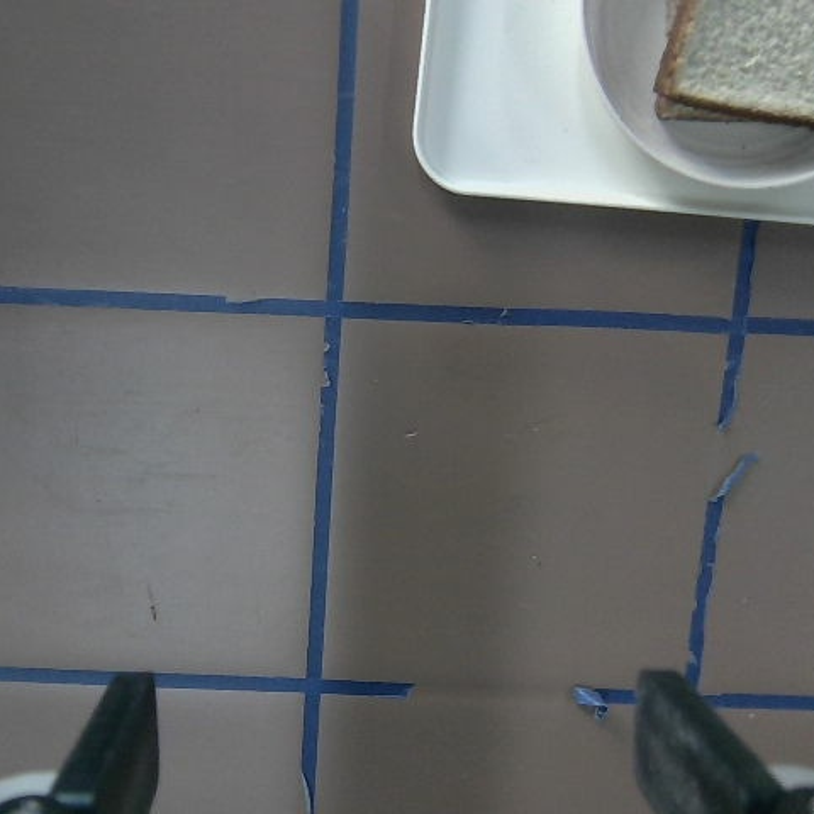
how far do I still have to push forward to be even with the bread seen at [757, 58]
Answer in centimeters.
~27.9cm
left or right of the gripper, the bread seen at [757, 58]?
right
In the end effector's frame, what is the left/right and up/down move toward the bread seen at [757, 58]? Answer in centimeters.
21.1cm right, 21.2cm up
